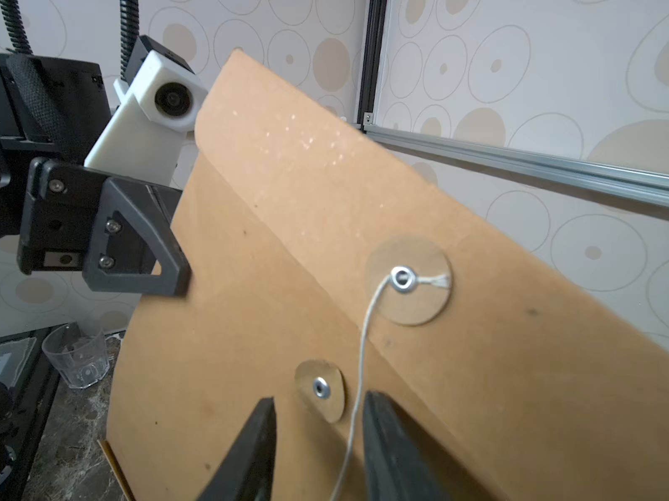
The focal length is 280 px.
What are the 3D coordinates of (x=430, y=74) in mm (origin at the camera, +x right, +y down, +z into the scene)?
(200, -345, 596)

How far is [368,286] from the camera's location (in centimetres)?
9.0

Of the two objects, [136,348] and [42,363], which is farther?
[42,363]

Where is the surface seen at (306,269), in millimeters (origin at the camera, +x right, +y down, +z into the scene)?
(-11, 6, 103)

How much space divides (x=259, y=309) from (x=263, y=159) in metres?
0.06

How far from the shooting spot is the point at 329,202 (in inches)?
3.78

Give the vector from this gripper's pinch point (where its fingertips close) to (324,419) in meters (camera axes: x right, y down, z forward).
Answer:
(0.000, 0.007, 0.007)

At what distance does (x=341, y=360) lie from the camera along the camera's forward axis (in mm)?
97

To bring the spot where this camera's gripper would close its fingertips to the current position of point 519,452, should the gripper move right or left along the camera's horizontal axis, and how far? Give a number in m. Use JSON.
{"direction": "right", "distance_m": 0.049}

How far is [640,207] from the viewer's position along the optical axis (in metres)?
0.37

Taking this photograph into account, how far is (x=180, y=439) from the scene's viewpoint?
0.16 meters

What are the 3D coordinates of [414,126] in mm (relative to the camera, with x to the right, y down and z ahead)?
(181, -265, 650)

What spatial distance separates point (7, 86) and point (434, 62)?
0.64m

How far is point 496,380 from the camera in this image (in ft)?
0.24

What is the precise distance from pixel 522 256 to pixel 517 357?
0.076ft

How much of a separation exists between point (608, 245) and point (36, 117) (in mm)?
624

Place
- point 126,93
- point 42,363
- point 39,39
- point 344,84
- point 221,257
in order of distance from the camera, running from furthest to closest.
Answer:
1. point 344,84
2. point 42,363
3. point 39,39
4. point 126,93
5. point 221,257

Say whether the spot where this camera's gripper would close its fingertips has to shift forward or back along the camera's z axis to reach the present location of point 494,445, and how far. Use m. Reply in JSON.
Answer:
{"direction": "back", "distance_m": 0.022}

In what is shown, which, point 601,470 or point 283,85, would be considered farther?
point 283,85

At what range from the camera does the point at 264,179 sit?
0.11 m

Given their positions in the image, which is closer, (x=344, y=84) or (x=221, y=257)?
(x=221, y=257)

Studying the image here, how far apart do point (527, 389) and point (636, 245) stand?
0.46 m

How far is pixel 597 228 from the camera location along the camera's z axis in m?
0.41

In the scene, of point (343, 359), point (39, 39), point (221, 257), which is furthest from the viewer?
point (39, 39)

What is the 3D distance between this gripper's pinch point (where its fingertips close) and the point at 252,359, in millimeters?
43

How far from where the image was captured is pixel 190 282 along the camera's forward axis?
0.14 meters

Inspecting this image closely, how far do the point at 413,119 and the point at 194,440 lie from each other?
675 millimetres
